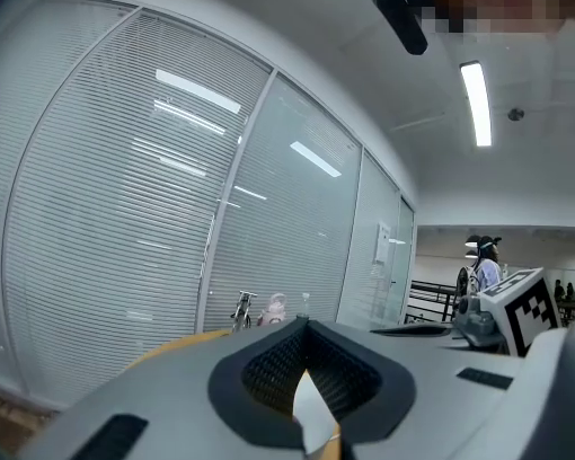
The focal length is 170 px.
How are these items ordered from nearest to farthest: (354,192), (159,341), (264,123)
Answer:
(159,341) → (264,123) → (354,192)

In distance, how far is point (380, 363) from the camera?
0.158 ft

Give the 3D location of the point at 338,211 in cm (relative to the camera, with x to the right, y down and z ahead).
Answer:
(39.6, -14.8, 127.6)

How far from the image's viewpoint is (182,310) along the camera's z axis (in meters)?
0.69

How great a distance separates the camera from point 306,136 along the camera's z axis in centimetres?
110.1

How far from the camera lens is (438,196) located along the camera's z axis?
2.37m

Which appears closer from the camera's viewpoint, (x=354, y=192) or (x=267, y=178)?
(x=267, y=178)

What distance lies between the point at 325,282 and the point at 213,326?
790 mm

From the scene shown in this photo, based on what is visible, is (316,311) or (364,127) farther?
(364,127)

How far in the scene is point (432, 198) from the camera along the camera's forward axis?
8.009 ft

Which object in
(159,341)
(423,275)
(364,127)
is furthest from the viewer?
(423,275)

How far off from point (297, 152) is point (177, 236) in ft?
2.76

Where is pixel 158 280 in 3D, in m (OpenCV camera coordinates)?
(-0.570, 0.211, 0.643)

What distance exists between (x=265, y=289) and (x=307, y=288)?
31.2 centimetres

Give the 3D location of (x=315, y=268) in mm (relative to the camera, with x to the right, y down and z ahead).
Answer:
(188, 268, 1135)

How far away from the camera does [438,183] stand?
2417 millimetres

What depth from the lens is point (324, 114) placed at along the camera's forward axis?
121.0cm

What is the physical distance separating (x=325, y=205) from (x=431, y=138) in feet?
9.00

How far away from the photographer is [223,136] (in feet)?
2.64

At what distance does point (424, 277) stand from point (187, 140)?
15.762 feet

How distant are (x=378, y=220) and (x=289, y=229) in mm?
1141

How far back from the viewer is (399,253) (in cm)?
203.0

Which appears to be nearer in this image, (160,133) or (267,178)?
(160,133)
